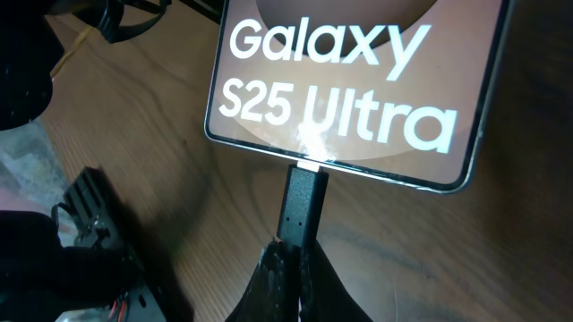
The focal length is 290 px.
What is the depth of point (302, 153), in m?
0.08
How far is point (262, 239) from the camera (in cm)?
30.0
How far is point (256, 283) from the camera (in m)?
0.07
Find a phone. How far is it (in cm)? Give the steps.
Pixel: (353, 80)
Edges: (220, 40), (490, 100)
Apparent size = sqrt((490 - 220)**2 + (100 - 40)**2) = 277 px
Real size ~ 7.8 cm
Depth = focal length * real size / apparent size = 290 * 7.8 / 277 = 8.2 cm
